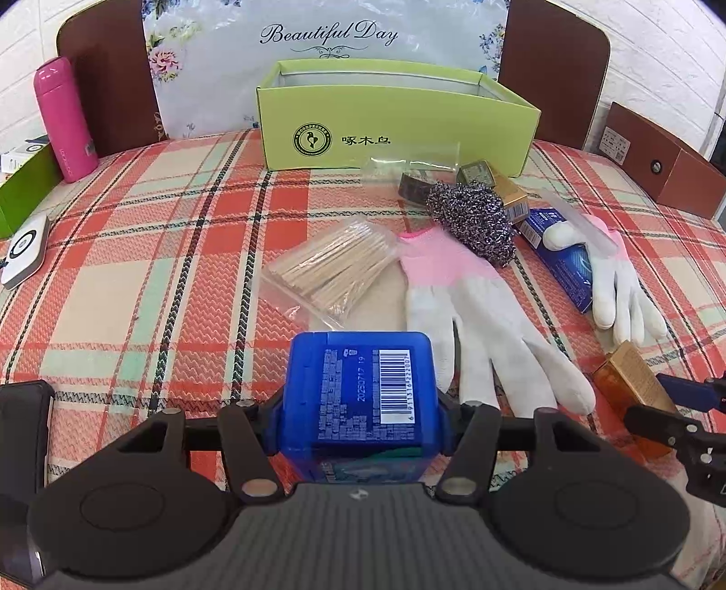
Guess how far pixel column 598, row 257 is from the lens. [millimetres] 222 millimetres
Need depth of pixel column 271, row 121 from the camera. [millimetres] 265 millimetres
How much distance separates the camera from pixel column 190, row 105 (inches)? 14.2 inches
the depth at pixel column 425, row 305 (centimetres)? 20.4 centimetres
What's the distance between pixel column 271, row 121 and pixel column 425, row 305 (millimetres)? 214 millimetres
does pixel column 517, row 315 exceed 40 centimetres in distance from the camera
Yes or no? No
